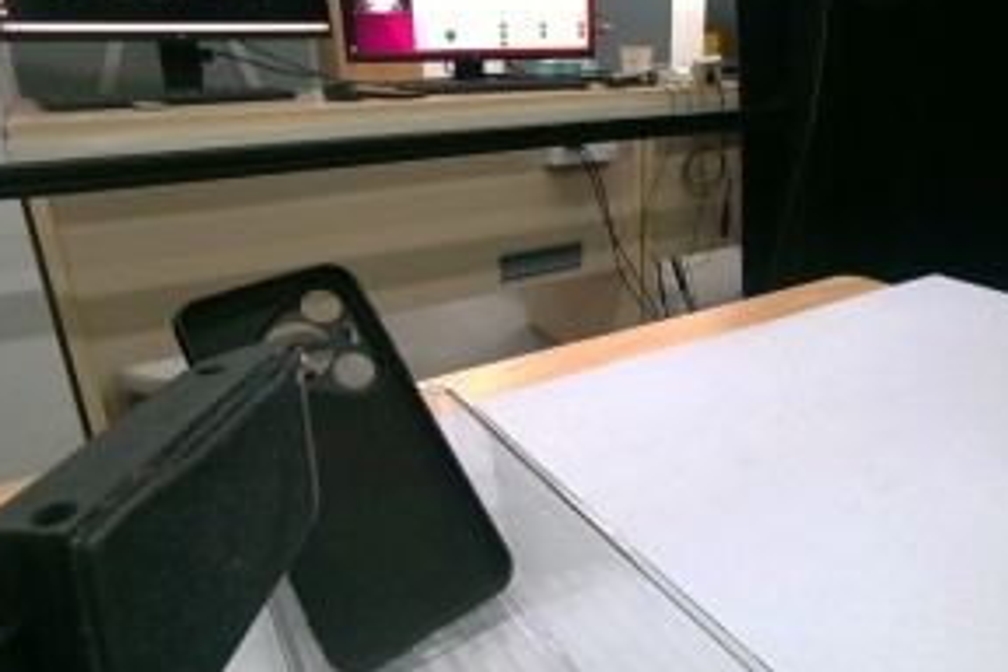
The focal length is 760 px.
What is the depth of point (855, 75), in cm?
156.2
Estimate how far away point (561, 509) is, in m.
0.262
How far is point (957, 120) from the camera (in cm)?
144.1
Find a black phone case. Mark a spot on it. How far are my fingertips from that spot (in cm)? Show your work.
Where the fingertips would meet: at (662, 368), depth ~ 11.4 cm
Black phone case: at (400, 565), depth ~ 29.6 cm
Ahead = object depth - fingertip depth = 29.6 - 11.4 = 18.2 cm
Right of the fingertips ~ -8.7 cm
Down from the fingertips ~ 8.9 cm
Total distance = sqrt(ahead**2 + right**2 + down**2) = sqrt(18.2**2 + (-8.7)**2 + 8.9**2) = 22.0 cm
